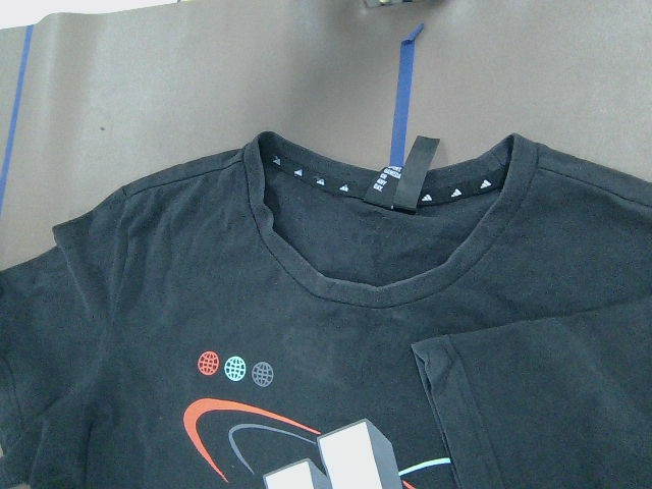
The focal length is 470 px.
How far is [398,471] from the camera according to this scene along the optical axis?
304 millimetres

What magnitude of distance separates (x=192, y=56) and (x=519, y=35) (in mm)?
265

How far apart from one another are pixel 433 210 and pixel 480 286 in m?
0.060

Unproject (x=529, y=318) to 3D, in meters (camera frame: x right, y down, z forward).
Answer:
(0.124, 0.046, 0.289)

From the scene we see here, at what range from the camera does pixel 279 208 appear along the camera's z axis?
359 millimetres

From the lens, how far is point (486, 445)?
28.5 centimetres

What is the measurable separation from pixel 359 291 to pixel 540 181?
135 mm

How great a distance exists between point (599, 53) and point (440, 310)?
192 mm

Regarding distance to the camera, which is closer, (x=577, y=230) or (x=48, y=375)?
(x=577, y=230)

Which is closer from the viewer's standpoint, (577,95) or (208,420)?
(577,95)

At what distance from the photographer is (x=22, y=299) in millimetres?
437

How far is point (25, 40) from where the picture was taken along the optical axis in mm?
487

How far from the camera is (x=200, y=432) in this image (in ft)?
1.166

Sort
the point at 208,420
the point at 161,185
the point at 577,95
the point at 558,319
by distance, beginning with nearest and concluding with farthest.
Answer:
the point at 558,319, the point at 577,95, the point at 208,420, the point at 161,185

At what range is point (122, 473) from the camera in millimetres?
367

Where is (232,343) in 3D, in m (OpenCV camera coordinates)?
(-0.071, 0.076, 0.356)

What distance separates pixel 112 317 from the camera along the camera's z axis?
0.395 m

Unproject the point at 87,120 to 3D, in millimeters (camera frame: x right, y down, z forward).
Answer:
(-226, -115, 442)

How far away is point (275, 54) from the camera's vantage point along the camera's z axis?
381 mm

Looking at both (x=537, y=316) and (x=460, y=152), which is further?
(x=460, y=152)

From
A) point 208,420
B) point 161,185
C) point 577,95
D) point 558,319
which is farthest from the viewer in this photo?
point 161,185

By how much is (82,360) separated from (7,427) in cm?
10.4

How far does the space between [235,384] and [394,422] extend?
0.121m
